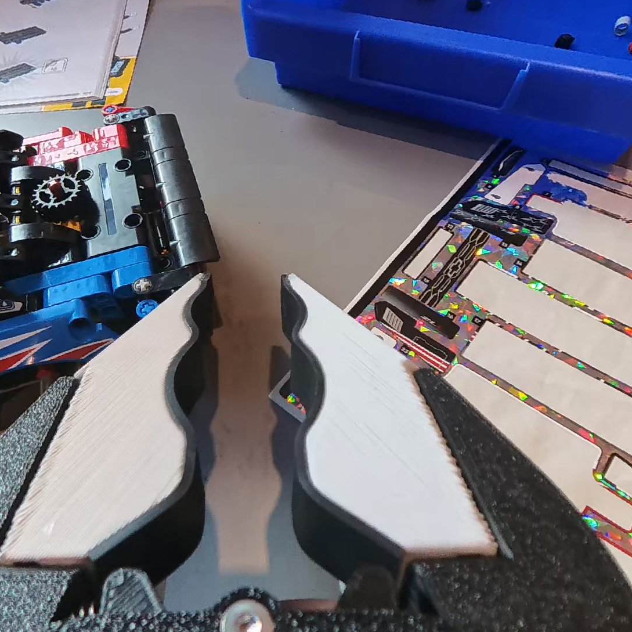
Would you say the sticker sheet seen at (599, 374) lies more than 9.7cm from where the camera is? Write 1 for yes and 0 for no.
1
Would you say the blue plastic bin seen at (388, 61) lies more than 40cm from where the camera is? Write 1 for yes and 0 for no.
0
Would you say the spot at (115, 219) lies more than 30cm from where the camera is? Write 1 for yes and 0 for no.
0
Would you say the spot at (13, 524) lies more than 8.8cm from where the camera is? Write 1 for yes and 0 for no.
0
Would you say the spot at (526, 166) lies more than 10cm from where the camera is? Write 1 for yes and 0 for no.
1
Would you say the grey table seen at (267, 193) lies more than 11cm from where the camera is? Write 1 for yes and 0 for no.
1
